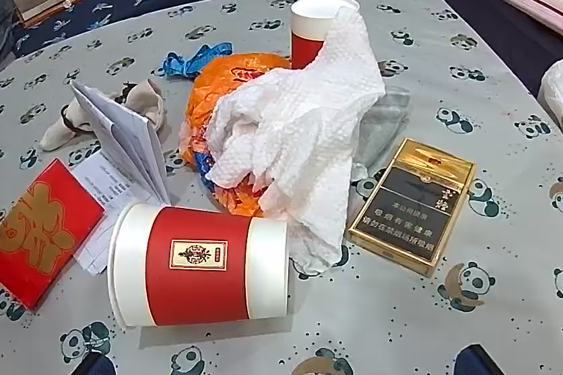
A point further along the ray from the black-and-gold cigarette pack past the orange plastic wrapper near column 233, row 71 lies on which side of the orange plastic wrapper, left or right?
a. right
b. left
b
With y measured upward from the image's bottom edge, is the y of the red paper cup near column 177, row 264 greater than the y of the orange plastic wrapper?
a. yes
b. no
b
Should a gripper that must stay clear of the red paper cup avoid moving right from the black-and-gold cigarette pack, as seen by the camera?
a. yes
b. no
b
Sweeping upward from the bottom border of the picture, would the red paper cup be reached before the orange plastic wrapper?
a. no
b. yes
b
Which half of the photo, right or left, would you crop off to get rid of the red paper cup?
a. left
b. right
a
